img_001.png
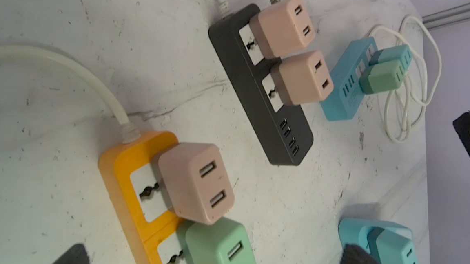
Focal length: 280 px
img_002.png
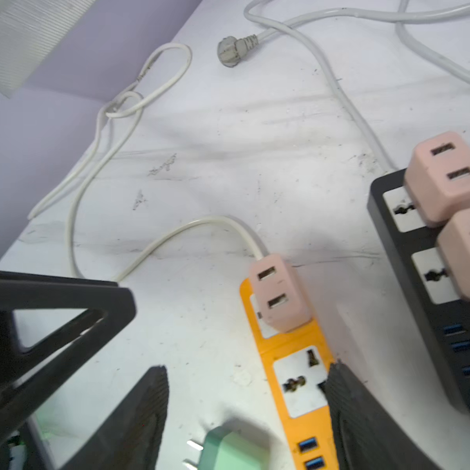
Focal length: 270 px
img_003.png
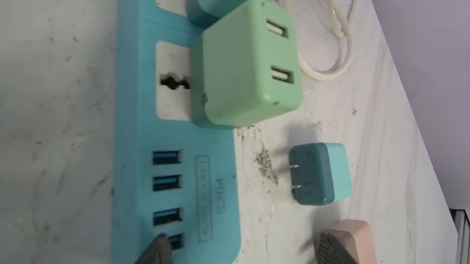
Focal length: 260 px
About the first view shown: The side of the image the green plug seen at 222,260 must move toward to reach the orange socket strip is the left.
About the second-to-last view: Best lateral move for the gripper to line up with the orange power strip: right.
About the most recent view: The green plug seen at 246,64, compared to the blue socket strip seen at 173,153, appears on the right side in the image.
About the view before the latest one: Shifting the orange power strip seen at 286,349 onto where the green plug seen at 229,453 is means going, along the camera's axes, 0.041 metres to the left, 0.063 metres down and 0.009 metres back.
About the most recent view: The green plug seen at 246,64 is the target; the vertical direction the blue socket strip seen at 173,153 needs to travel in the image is up.
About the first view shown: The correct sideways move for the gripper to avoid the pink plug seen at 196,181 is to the right.
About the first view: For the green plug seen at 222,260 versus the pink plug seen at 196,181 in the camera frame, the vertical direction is down.
